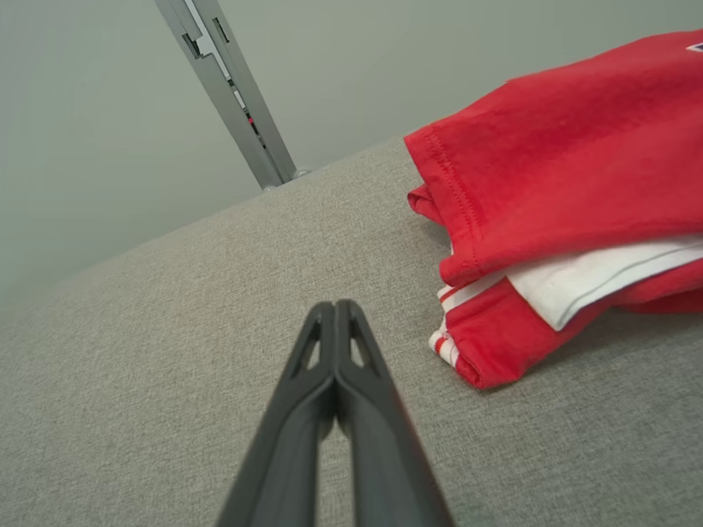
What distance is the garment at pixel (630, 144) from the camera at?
8 inches.
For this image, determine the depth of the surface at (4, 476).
9 inches.
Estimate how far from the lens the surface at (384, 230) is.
11 inches.
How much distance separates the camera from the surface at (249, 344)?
10 inches.
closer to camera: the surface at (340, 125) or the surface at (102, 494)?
The surface at (102, 494).
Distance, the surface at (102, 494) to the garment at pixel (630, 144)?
12 inches.
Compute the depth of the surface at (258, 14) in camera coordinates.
21 inches.
